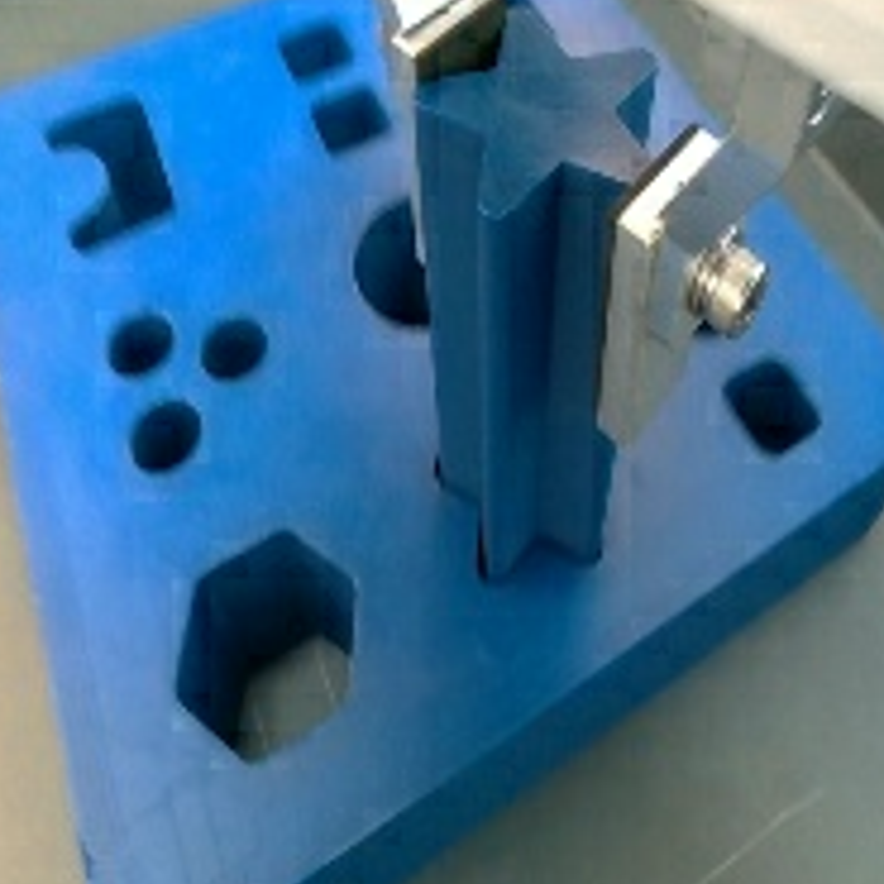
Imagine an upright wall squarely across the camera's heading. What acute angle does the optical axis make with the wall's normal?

Roughly 55 deg

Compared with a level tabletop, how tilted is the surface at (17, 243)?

Roughly 1 deg

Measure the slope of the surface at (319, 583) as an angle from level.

Roughly 87 deg

